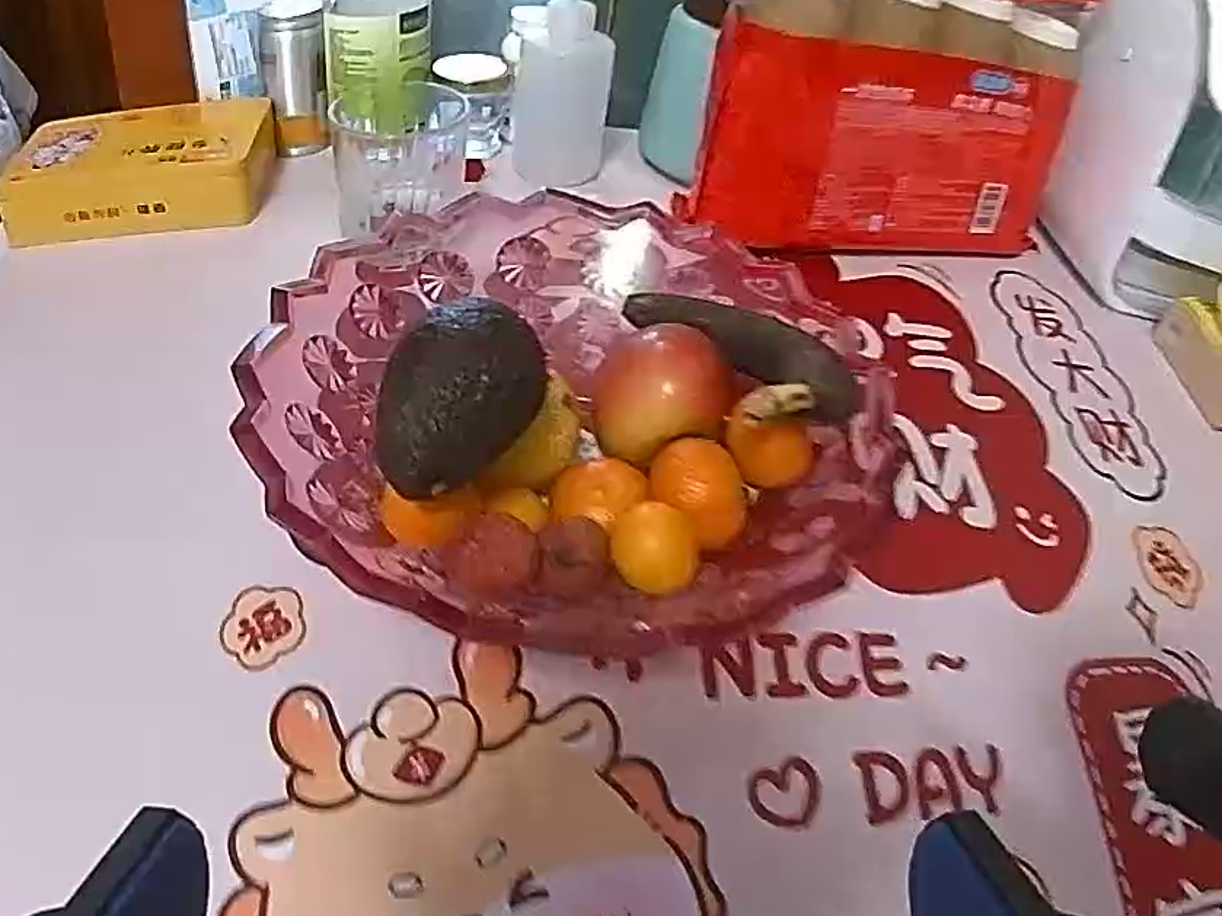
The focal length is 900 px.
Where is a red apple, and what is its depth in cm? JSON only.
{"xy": [664, 391], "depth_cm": 36.6}
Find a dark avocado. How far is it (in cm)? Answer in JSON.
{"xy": [460, 398], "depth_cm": 28.6}
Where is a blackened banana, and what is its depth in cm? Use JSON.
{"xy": [744, 340], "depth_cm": 38.2}
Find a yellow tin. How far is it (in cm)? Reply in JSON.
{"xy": [140, 169], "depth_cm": 47.9}
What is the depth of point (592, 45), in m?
0.502
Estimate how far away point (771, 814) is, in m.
0.320
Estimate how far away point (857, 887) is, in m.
0.304
